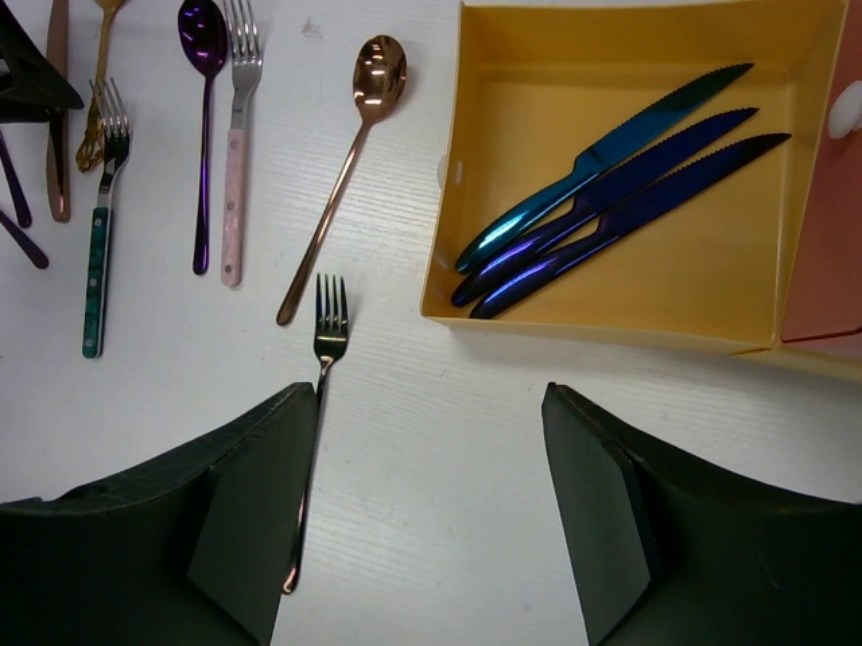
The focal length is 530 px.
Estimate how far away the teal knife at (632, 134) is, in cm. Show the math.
Real size ≈ 20.3 cm
Edges: (457, 261), (728, 66)
Size in pixels = √((728 - 457)² + (261 - 66)²) = 334 px
Depth = focal length · real size / size in pixels = 530 · 20.3 / 334 = 32.2 cm
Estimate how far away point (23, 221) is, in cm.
42.5
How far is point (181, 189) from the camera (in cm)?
40.0
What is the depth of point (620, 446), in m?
0.09
